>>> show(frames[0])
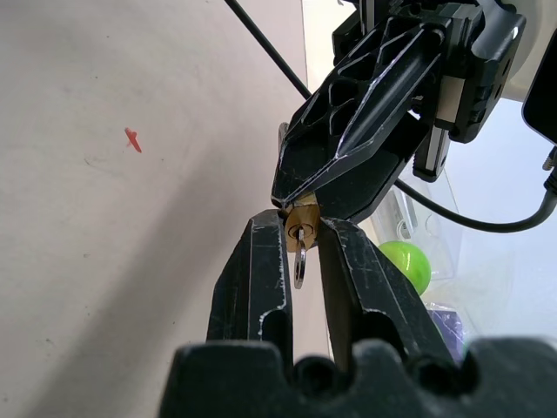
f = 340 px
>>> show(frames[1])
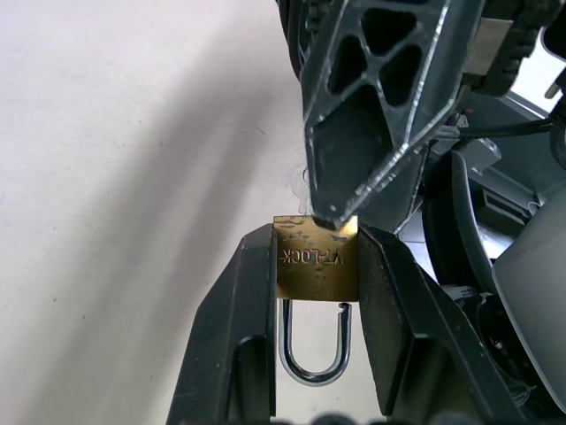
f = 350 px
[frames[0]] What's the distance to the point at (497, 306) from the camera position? 54.6 cm.
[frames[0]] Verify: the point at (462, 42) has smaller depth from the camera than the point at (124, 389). Yes.
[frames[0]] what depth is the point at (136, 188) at 20.5 cm.
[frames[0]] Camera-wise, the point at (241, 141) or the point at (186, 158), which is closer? The point at (186, 158).
